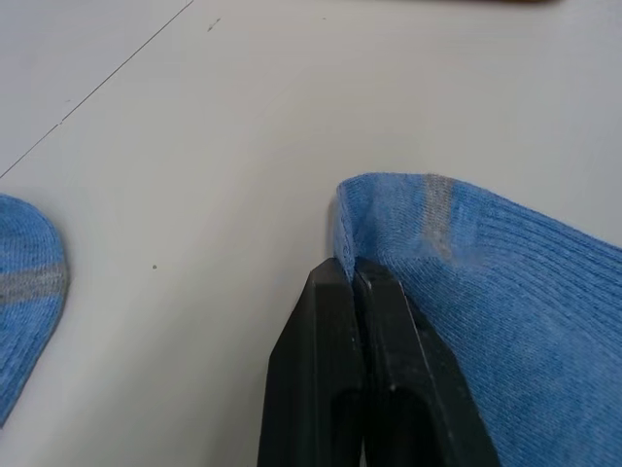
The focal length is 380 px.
depth from camera for point column 78, row 213

About 13.1 cm.

How far away does point column 64, row 363 sit from the point where this was shot?

About 9.9 cm.

Please report the distance between the lens and point column 167, row 290.

About 11.2 cm.

What distance is point column 518, row 237 from the camera at?

About 10.2 cm.

From where this photo was taken, how far away is point column 606, row 370?

About 8.0 cm.

Need depth of point column 388, row 248 from the camera.

About 10.2 cm.

Give me the depth of point column 72, row 123.

About 17.1 cm.

